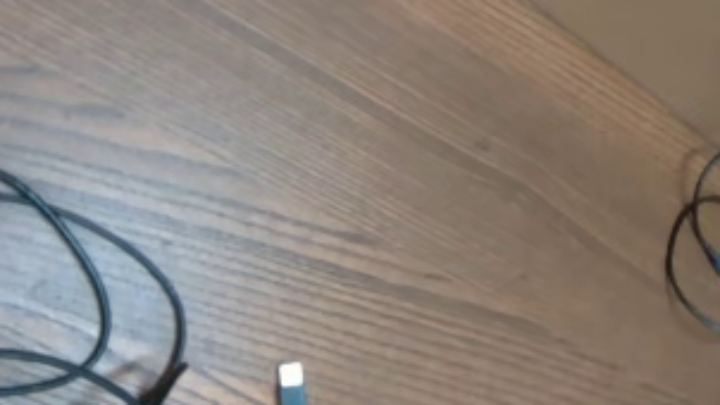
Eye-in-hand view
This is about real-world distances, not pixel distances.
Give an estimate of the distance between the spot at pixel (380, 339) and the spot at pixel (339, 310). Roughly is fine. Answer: roughly 4 centimetres
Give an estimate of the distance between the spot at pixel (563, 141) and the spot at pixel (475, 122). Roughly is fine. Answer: roughly 10 centimetres
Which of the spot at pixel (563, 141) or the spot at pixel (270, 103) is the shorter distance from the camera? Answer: the spot at pixel (270, 103)
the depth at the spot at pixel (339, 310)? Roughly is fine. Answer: roughly 52 centimetres
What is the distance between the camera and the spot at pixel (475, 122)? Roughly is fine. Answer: roughly 60 centimetres
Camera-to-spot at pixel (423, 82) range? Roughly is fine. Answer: roughly 58 centimetres
